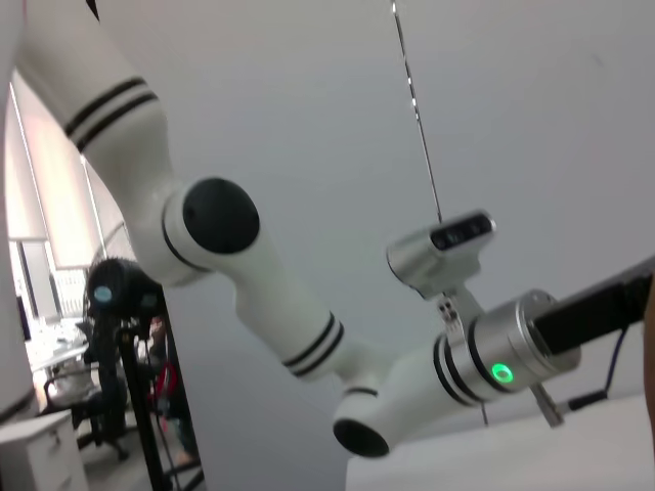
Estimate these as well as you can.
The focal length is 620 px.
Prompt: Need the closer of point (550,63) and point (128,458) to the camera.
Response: point (550,63)

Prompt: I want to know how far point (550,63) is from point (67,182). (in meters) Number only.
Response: 4.438

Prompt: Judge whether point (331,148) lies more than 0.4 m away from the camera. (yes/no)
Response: yes

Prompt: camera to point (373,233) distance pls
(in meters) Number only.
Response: 0.841

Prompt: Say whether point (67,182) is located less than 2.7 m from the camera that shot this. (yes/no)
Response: no

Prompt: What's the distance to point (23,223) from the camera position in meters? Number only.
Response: 4.514

